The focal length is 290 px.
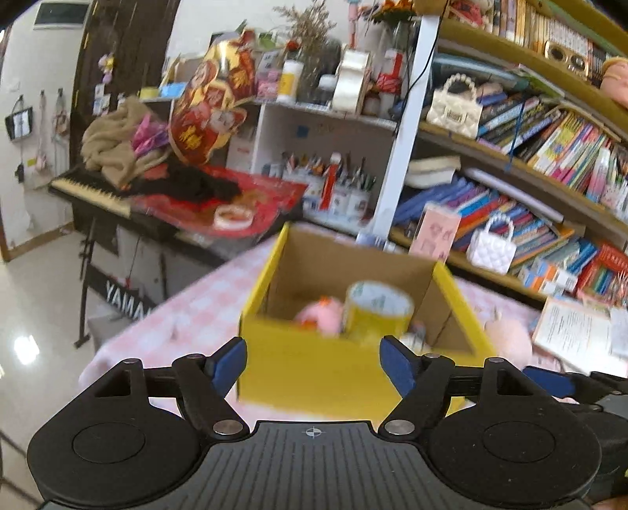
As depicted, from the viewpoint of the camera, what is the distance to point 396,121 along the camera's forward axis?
0.64 m

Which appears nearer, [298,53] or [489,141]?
[489,141]

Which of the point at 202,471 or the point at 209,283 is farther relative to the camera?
the point at 209,283

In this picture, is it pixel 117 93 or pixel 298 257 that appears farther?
pixel 117 93

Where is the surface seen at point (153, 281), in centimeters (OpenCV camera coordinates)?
(-73.2, 4.5, 117.7)

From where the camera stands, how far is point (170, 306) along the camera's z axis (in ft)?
1.24

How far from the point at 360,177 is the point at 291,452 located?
87.4cm

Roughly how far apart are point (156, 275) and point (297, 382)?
1.13 m

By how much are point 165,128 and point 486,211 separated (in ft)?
3.44

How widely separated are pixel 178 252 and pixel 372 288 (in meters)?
0.39

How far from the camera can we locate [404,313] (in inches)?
13.12

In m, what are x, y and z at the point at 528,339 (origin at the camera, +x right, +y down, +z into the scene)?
(0.331, 0.106, 0.359)

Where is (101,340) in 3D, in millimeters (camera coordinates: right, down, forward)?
(-934, 300, 1001)

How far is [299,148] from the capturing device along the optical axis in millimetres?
976

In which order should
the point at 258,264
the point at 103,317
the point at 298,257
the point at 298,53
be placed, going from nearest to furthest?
the point at 298,257 < the point at 258,264 < the point at 298,53 < the point at 103,317

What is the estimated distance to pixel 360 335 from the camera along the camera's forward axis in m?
0.34

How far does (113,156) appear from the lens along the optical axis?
2.410ft

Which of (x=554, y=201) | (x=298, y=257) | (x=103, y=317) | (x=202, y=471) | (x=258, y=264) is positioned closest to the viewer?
(x=202, y=471)

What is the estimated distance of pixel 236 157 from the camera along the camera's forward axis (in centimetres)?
86.3

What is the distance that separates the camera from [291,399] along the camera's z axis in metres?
0.27

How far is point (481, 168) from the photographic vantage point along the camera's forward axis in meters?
0.64

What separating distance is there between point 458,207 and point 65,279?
2.04 m

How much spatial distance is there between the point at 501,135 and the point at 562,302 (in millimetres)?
450
